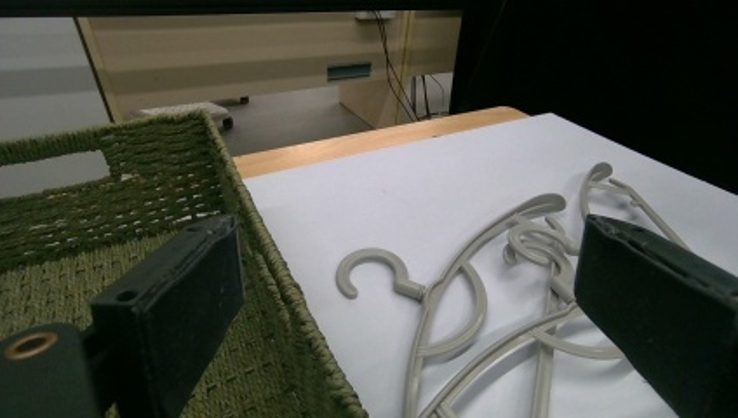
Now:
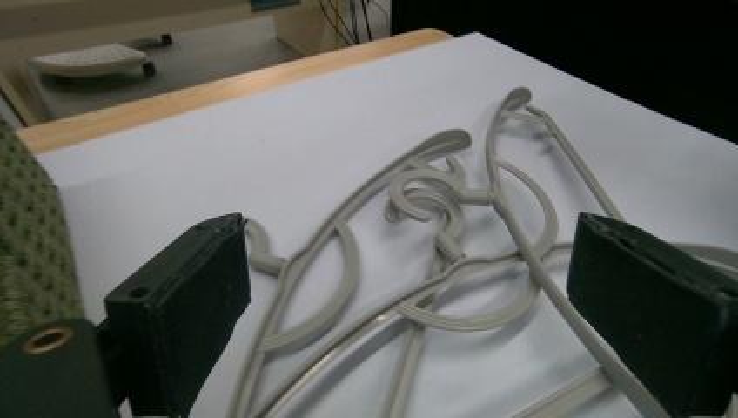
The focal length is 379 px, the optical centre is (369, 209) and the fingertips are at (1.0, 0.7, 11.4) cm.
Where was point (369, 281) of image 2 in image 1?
[494, 312]
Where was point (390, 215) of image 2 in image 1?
[509, 258]
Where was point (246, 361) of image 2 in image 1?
[408, 363]
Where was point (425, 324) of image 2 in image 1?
[554, 348]
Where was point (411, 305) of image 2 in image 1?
[542, 331]
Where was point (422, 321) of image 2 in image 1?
[552, 345]
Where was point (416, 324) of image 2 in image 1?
[547, 348]
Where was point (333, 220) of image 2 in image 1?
[458, 259]
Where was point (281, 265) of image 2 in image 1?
[423, 292]
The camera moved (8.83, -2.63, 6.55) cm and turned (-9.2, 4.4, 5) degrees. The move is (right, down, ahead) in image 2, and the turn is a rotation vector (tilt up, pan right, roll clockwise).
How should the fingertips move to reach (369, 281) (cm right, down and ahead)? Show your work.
Same point in image 1: (494, 312)
Lens distortion: small
Corrected for the turn = (494, 312) rotated by (9.2, -4.4, -5) degrees = (465, 238)
Shift in x = 465 - 369 = 96 px
Pixels from centre = 465 - 369 = 96 px
Depth = (focal length * move right - pixels from centre * move ahead) / shift = (379 * 8.83 - 96 * 6.55) / 96 = (3346.57 - 628.8) / 96 = 2717.77 / 96 = 28.3 cm
Right of the camera = (x - centre x) * depth / focal length = (369 - 369) * 28.3 / 379 = 0.0 cm
Down from the camera = (y - centre y) * depth / focal length = (281 - 209) * 28.3 / 379 = 5.4 cm
From the fingertips = (right, down, depth) - fingertips = (0.0, 5.4, 28.3) - (1.0, 0.7, 11.4) = (-1.0, 4.7, 16.9) cm
Between the fingers? no
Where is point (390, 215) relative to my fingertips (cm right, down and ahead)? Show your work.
Same point in image 1: (509, 258)
Lens distortion: small
Corrected for the turn = (509, 258) rotated by (9.2, -4.4, -5) degrees = (477, 186)
Shift in x = 477 - 390 = 87 px
Pixels from centre = 477 - 369 = 108 px
Depth = (focal length * move right - pixels from centre * move ahead) / shift = (379 * 8.83 - 108 * 6.55) / 87 = (3346.57 - 707.4) / 87 = 2639.17 / 87 = 30.3 cm
Right of the camera = (x - centre x) * depth / focal length = (390 - 369) * 30.3 / 379 = 1.7 cm
Down from the camera = (y - centre y) * depth / focal length = (215 - 209) * 30.3 / 379 = 0.5 cm
From the fingertips = (right, down, depth) - fingertips = (1.7, 0.5, 30.3) - (1.0, 0.7, 11.4) = (0.7, -0.2, 18.9) cm
Between the fingers? no
